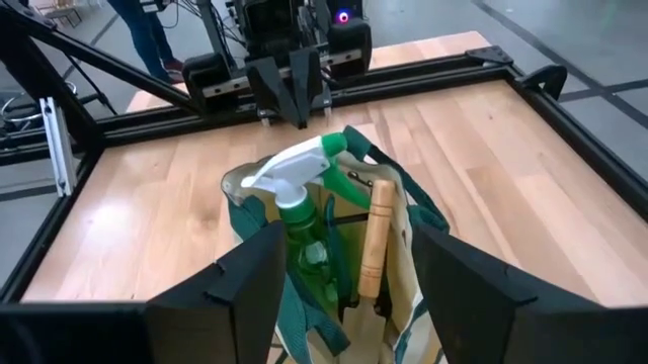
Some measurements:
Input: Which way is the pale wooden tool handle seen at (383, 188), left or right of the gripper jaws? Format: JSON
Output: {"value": "right"}
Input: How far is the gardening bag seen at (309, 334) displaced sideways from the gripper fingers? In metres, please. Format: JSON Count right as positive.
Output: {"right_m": -0.019}
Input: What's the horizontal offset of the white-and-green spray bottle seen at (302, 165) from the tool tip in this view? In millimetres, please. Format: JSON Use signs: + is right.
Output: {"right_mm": -26}
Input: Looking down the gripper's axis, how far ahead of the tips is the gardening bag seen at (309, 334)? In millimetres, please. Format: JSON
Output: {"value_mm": 54}
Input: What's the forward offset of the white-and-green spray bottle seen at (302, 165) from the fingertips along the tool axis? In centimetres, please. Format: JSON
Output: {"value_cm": 13.5}
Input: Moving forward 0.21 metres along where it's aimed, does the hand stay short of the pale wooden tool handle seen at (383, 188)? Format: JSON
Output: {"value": false}
